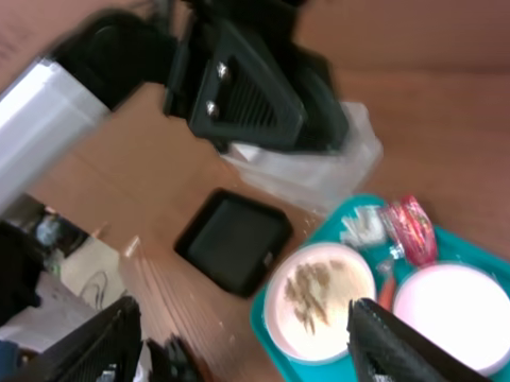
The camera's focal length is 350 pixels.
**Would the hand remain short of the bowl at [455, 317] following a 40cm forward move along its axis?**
No

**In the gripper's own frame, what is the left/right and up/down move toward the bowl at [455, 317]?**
Right by 24.4cm, down by 23.1cm

